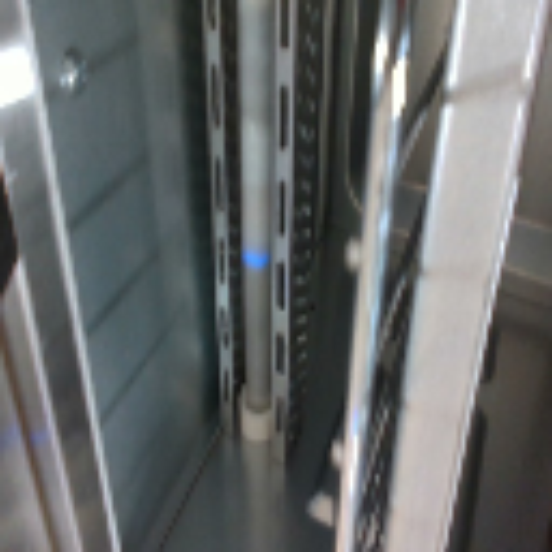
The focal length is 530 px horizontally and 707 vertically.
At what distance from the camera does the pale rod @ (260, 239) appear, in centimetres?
About 19.5 centimetres.
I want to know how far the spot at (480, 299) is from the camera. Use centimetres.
Close to 8.7 centimetres.
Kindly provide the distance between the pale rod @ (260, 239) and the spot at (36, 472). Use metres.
My estimate is 0.094 metres.
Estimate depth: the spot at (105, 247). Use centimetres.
About 14.2 centimetres from the camera.
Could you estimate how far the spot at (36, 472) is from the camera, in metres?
Maybe 0.133 metres.
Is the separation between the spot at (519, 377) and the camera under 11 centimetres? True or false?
false
